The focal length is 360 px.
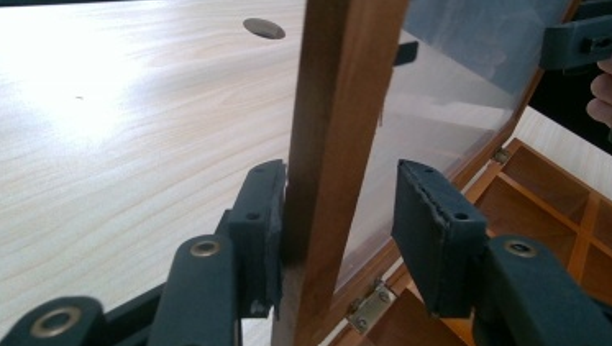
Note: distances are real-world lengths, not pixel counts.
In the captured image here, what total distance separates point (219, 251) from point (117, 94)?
9.26 inches

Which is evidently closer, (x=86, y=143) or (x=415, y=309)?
(x=415, y=309)

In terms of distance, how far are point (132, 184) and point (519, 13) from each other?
214mm

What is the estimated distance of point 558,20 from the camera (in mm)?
206

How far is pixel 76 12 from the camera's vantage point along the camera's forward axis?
1.033ft

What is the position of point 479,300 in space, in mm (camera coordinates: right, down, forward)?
(34, 25, 69)

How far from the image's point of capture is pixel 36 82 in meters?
0.240

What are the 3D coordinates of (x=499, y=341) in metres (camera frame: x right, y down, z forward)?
(0.034, 0.030, 0.062)

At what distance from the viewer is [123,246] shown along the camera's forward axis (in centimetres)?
17.9

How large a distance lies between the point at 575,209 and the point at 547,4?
14.5 centimetres

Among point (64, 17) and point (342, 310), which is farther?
point (64, 17)

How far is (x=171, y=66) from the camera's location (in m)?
0.301

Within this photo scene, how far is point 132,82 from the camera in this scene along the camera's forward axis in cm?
27.0

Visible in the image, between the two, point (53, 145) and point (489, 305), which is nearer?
point (489, 305)

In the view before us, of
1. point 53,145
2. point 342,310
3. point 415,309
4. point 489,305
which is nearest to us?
point 489,305

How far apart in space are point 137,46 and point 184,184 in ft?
0.536

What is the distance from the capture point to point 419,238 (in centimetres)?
8.1

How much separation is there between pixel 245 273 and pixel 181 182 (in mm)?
158

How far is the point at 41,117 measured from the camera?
0.220 metres

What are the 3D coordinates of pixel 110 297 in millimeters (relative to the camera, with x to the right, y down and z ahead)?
(-88, 56, 161)

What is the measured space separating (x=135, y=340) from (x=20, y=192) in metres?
0.171

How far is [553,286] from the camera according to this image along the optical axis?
55mm

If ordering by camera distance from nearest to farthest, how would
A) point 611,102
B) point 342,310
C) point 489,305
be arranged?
point 489,305 < point 342,310 < point 611,102
